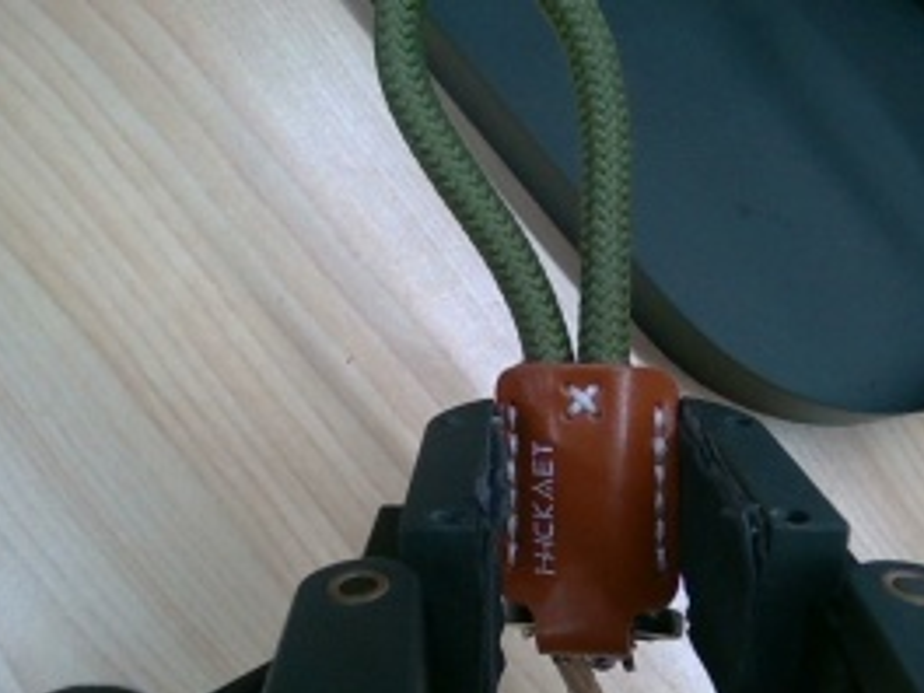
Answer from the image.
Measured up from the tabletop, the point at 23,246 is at 0 centimetres.
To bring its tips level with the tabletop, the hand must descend 11 centimetres.
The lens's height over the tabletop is 22 centimetres.
